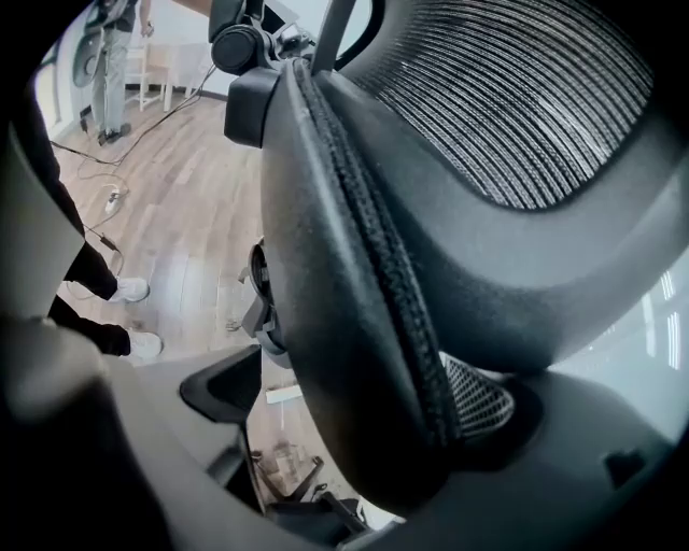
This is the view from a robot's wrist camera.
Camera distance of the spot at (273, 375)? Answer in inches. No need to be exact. 27 in
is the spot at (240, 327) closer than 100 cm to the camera yes
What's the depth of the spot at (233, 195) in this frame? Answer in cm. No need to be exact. 96 cm
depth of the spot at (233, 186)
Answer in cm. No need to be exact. 98 cm
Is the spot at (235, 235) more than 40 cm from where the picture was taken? yes
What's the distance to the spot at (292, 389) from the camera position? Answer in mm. 695 mm
